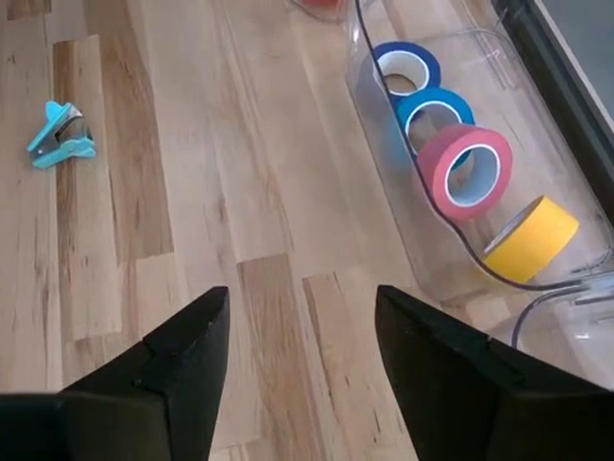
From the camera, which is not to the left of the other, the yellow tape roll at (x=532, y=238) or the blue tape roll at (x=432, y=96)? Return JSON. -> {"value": "the yellow tape roll"}
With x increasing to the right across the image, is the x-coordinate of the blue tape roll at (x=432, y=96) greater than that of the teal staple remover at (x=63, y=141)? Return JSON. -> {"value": "yes"}
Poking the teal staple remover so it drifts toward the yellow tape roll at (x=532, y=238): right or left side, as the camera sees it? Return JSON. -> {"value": "left"}
